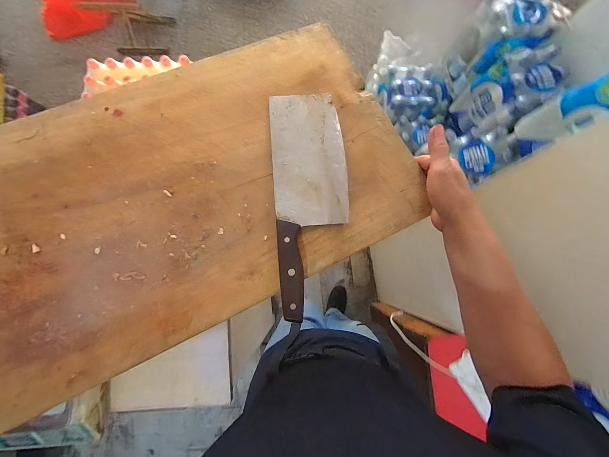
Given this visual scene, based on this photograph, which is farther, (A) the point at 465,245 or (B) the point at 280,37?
(B) the point at 280,37

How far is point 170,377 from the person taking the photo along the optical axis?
2.191ft

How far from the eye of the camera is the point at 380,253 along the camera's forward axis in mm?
1279

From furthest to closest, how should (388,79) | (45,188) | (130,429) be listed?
(130,429) > (388,79) > (45,188)

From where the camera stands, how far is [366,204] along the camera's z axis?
0.386 m

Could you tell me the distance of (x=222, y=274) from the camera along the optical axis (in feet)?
1.188

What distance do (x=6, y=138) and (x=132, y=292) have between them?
0.925ft

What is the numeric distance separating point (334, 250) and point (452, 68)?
0.970 metres

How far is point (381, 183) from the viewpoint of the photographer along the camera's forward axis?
1.293ft

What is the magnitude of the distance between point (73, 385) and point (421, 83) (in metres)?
1.276

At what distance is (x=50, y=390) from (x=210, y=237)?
0.843 feet

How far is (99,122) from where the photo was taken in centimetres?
38.6

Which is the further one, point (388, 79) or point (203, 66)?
point (388, 79)

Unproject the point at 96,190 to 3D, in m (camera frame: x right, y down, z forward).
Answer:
(-0.292, -0.053, 0.375)

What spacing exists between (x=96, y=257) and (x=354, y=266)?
1223 mm

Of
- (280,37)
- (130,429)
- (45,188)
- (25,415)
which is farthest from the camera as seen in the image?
(130,429)

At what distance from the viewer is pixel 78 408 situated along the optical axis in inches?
23.40

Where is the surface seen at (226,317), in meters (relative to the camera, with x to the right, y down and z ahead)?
(-0.102, 0.117, 0.350)

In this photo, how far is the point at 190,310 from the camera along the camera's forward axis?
13.68 inches

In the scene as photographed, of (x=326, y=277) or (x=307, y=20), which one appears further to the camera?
(x=307, y=20)

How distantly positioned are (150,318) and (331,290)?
1.162m

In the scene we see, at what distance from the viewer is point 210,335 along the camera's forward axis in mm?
670

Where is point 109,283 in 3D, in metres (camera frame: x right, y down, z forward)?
(-0.259, 0.073, 0.355)
